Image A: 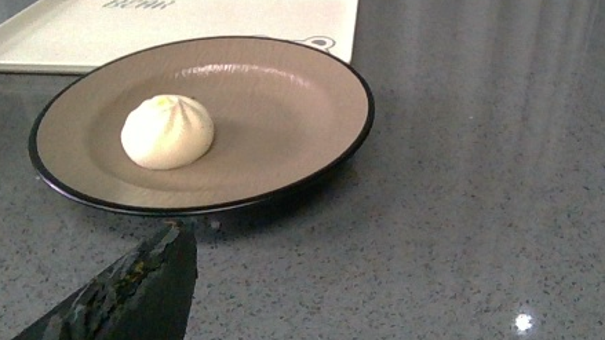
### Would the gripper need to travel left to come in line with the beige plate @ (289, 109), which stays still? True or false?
true

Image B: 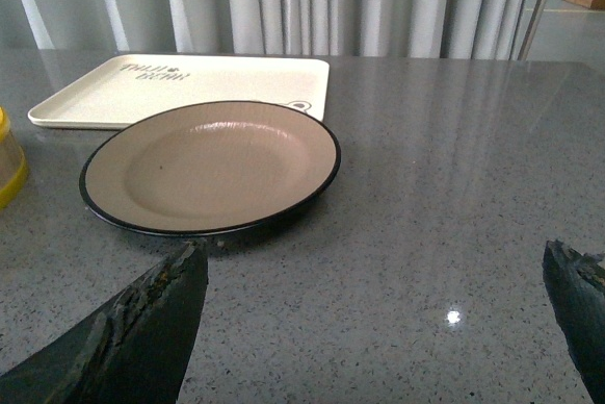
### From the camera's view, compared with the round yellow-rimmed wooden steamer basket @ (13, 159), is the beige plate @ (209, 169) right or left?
right

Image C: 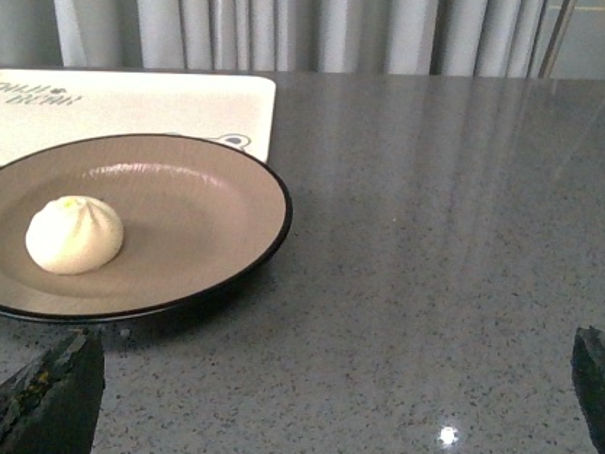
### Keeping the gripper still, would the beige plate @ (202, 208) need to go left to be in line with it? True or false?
false

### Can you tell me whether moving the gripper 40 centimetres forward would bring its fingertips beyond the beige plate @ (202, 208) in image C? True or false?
true

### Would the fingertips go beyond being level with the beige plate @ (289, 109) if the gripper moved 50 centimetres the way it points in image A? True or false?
true

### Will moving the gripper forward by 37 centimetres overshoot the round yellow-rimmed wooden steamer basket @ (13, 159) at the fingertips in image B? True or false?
true

